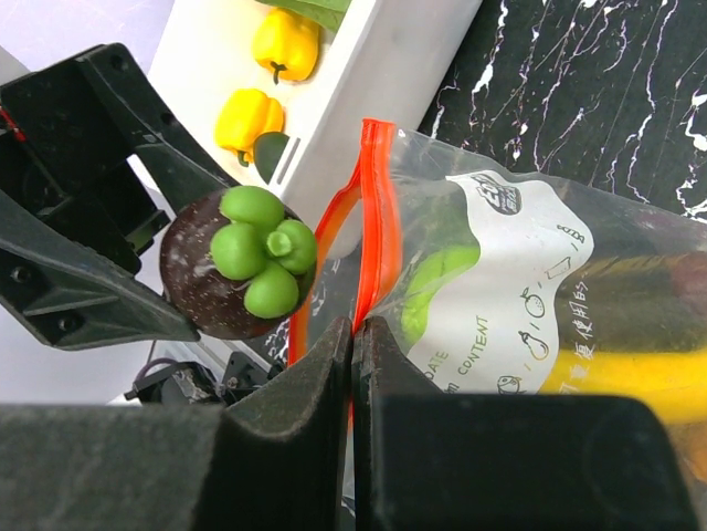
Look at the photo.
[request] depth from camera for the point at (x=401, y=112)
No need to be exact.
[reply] Approx. 43 cm
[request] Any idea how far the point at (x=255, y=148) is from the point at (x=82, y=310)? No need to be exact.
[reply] Approx. 37 cm
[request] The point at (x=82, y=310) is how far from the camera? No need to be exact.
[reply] Approx. 22 cm
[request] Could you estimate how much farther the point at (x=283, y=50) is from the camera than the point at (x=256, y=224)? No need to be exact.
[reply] Approx. 37 cm
